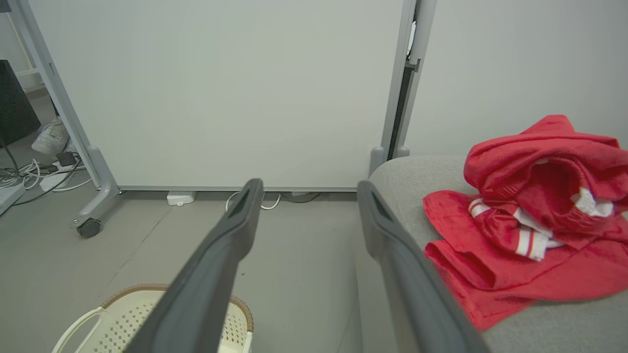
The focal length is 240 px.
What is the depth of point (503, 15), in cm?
54.6
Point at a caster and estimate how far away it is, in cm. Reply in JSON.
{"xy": [90, 228], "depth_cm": 73.9}
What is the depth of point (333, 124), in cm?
71.9
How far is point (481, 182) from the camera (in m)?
0.28
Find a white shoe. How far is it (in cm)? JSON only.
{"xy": [51, 141], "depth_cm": 109.1}
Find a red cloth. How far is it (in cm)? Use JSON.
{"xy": [496, 280], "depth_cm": 20.7}
